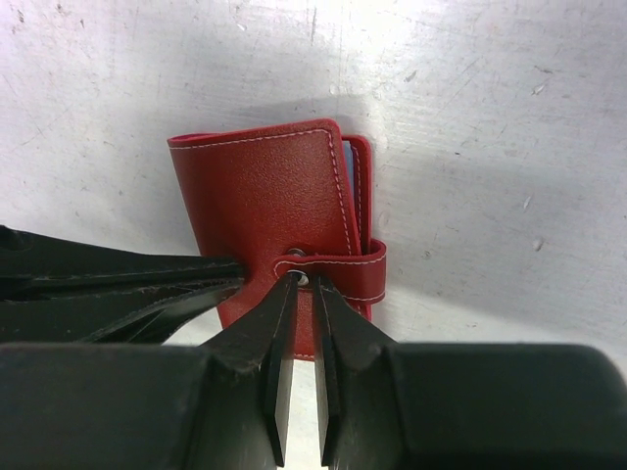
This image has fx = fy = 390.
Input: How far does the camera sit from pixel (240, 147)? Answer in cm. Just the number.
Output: 14.0
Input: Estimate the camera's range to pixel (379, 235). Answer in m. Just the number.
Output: 0.151
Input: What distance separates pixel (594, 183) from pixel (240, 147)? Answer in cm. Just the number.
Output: 11.6
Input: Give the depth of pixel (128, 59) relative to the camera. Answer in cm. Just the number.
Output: 15.4
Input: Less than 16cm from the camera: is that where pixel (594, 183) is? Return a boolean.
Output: True
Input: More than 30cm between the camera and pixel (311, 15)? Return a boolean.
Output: False
